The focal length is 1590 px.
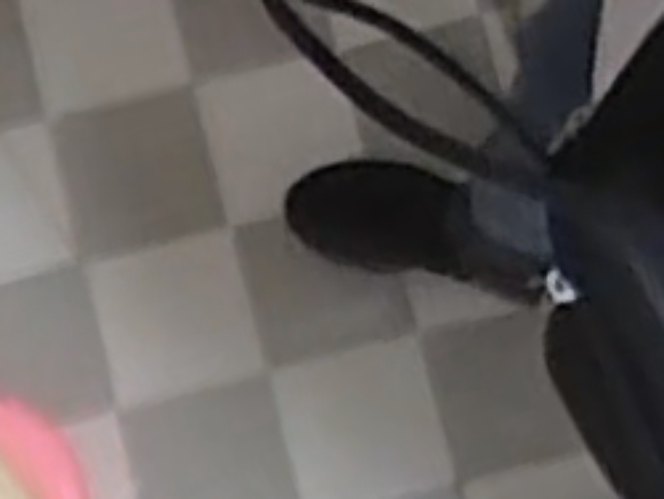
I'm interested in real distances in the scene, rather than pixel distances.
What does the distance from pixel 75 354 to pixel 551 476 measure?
0.489 meters

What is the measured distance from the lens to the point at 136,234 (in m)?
1.636

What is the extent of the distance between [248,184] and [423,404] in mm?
291

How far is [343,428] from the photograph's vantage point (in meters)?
1.590

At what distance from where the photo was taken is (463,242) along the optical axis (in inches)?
59.18

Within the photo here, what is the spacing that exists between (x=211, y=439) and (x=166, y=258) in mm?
193

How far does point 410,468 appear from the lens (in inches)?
62.01

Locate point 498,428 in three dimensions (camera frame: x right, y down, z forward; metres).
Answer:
(0.163, 0.176, 1.567)

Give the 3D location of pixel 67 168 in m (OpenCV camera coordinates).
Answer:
(-0.274, -0.084, 1.634)

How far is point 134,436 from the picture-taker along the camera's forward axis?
1.587 meters

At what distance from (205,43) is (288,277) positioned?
0.852ft

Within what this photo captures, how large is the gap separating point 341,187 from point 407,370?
19.5 cm

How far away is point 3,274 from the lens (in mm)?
1617

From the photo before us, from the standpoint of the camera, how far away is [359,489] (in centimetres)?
157.7

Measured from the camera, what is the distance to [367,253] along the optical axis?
5.047 ft

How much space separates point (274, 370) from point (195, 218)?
7.03 inches

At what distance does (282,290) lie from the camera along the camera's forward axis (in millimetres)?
1626

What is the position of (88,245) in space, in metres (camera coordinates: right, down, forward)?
(-0.251, -0.004, 1.630)
